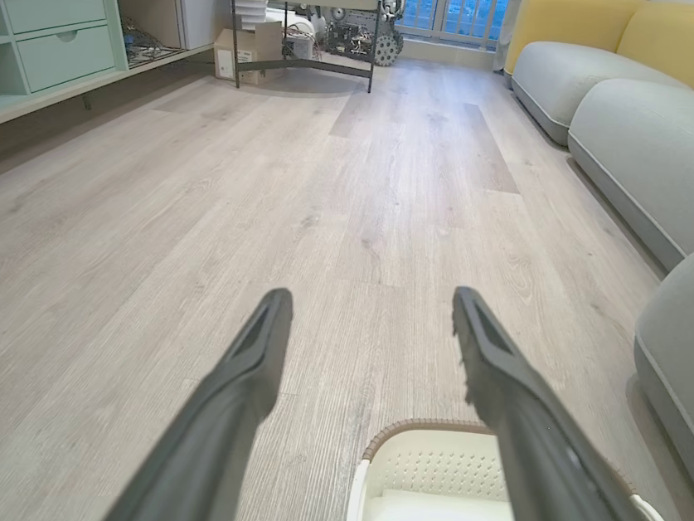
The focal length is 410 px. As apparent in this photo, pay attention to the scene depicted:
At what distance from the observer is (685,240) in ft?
2.829

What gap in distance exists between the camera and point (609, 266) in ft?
3.316

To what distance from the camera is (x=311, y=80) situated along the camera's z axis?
2.333 metres

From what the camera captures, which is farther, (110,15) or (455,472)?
(110,15)

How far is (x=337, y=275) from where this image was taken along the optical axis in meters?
0.906

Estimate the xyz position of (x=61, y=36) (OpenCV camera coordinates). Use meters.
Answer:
(-0.838, -0.660, 1.205)

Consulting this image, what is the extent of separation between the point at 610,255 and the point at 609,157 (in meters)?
0.415

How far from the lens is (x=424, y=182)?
53.01 inches

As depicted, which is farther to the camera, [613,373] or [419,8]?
[419,8]

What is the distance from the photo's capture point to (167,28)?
1827 mm

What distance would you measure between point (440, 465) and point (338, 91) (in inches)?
83.01

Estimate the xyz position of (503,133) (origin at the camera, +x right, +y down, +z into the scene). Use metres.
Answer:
(0.755, -0.616, 1.887)

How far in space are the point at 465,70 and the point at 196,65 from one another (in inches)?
79.53

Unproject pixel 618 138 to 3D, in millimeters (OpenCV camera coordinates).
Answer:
(884, -400, 1225)

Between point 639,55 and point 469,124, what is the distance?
1151mm

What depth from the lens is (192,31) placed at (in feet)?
6.151

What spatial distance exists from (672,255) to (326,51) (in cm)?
296.6

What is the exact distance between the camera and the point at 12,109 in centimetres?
109.7

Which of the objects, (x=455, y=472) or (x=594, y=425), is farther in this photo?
(x=594, y=425)

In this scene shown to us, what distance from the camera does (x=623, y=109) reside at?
1246 millimetres

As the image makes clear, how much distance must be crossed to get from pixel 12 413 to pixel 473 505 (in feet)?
2.129

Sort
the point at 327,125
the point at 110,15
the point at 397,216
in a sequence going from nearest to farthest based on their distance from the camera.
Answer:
the point at 397,216 → the point at 110,15 → the point at 327,125

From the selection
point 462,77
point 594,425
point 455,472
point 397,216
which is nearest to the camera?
point 455,472
